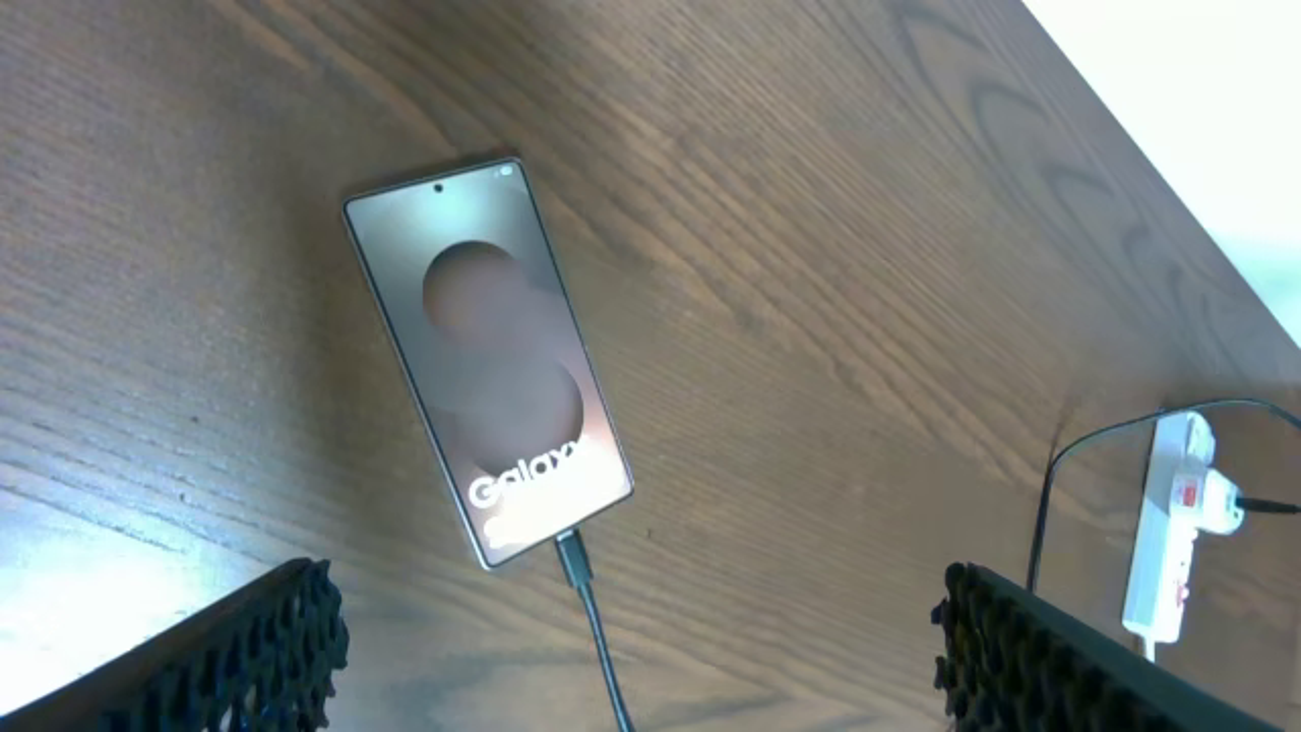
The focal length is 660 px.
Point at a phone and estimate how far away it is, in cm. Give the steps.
Position in the image: (450, 236)
Endpoints: (428, 179), (556, 530)
Size in the image = sqrt((556 - 428)**2 + (530 - 179)**2) = 374 px
Real size ~ 15.8 cm
Distance from the camera = focal length * real size / size in the image = 660 * 15.8 / 374 = 27.9 cm
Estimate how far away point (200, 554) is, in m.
0.23
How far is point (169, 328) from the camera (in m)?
0.23
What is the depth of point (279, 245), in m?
0.25
